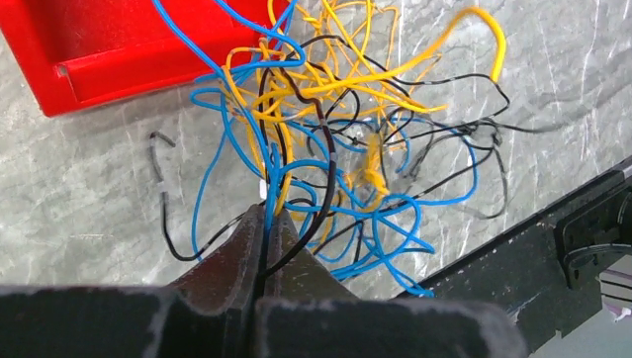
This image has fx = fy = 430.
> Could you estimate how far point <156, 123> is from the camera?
235 millimetres.
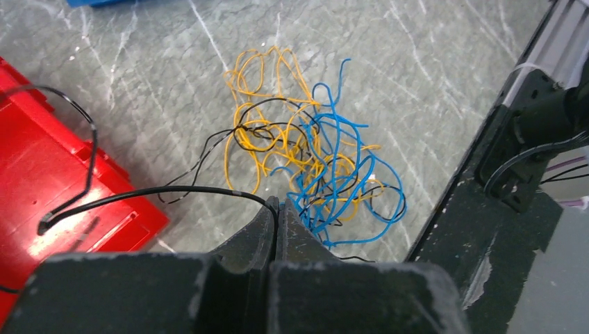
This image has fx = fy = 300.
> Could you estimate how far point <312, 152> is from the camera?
300 millimetres.
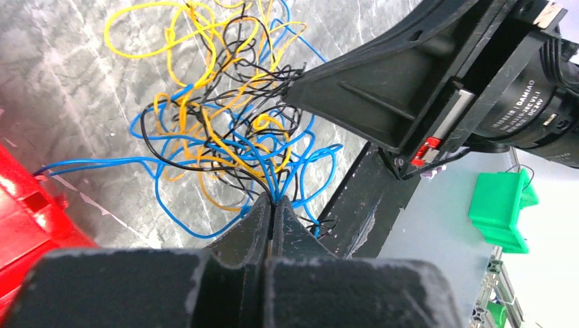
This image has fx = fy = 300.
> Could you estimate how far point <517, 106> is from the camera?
158 millimetres.
